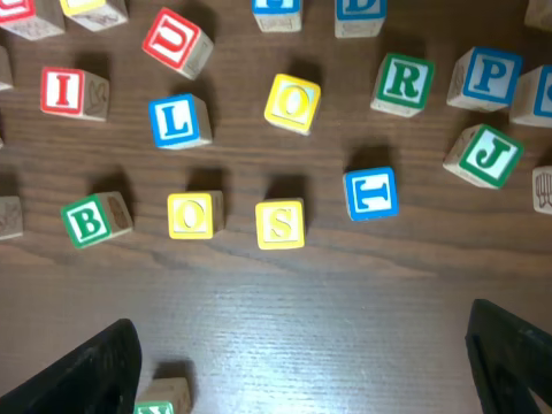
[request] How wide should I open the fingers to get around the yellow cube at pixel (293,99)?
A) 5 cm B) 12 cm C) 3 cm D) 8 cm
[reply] C)
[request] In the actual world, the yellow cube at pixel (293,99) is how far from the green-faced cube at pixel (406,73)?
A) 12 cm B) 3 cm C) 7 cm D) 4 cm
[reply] C)
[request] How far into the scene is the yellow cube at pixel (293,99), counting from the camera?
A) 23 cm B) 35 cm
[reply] A)
